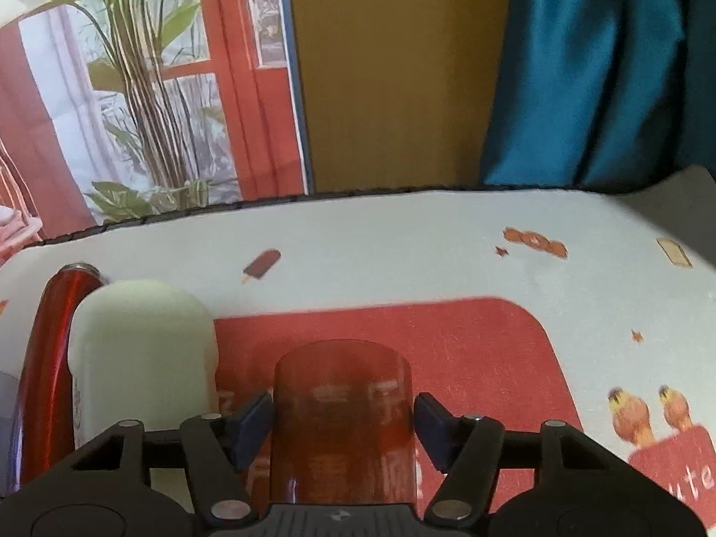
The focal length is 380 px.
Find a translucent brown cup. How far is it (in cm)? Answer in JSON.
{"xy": [343, 421], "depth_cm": 13.1}
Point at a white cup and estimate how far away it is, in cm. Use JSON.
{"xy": [140, 352], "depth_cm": 15.2}
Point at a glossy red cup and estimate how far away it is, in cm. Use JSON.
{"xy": [48, 371], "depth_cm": 17.9}
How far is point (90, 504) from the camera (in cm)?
5.2
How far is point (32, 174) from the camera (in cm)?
44.2
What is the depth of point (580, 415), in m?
0.193
